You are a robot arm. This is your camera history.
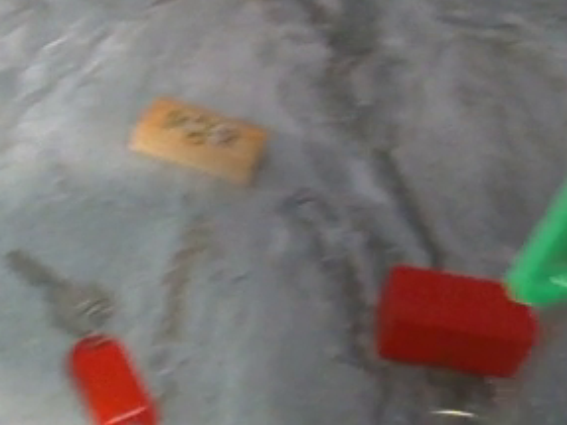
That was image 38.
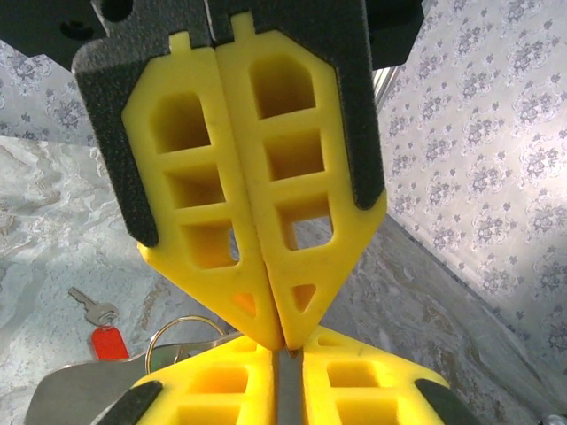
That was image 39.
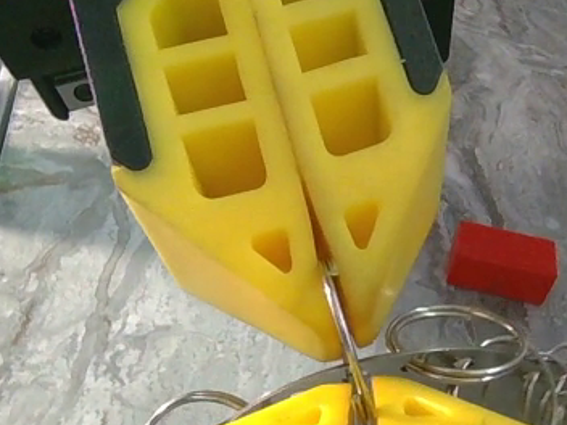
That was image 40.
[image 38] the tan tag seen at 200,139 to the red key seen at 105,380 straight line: 13.7 cm
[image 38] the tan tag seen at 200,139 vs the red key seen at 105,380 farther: the tan tag
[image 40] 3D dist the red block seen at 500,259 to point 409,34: 29.1 cm
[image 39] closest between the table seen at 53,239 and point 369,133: point 369,133
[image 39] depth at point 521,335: 53.6 cm
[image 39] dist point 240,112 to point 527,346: 63.3 cm
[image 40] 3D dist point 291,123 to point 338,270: 2.2 cm
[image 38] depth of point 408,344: 31.6 cm
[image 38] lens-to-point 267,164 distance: 39.5 cm
